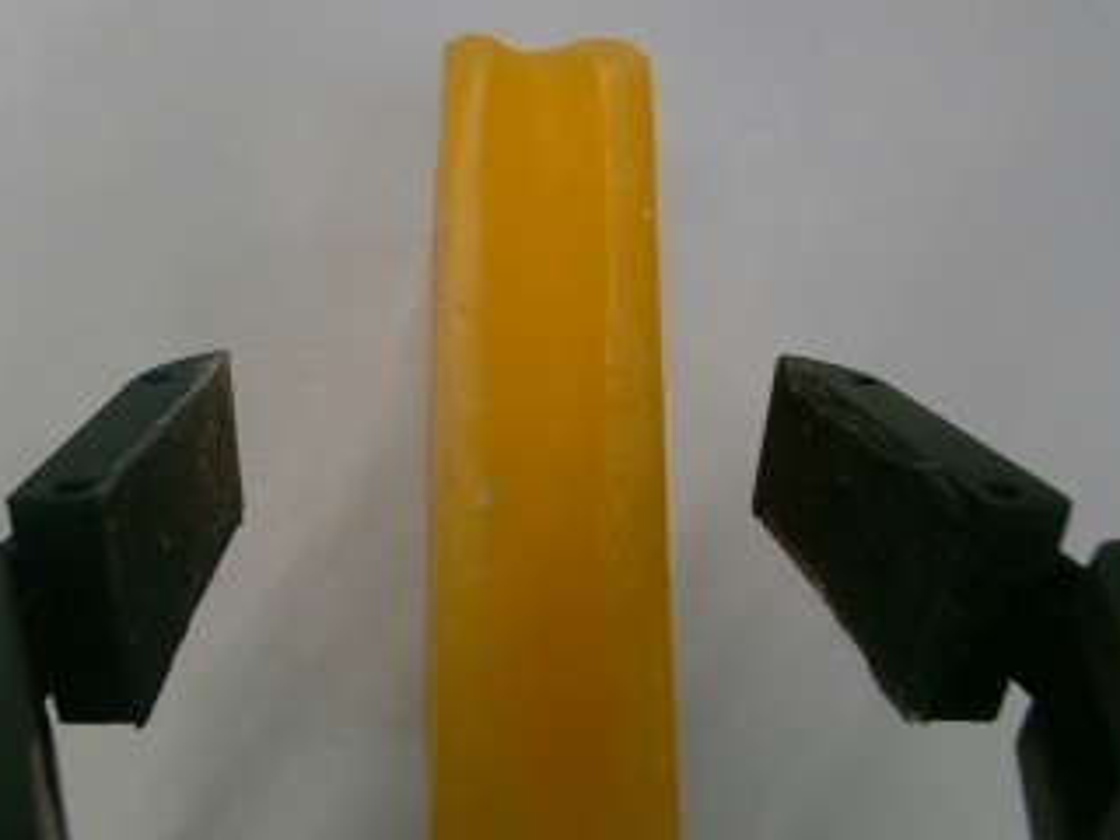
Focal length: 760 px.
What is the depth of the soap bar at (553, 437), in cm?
9.5
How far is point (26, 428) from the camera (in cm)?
15.8
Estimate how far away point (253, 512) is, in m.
0.16
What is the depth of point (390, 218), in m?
0.17
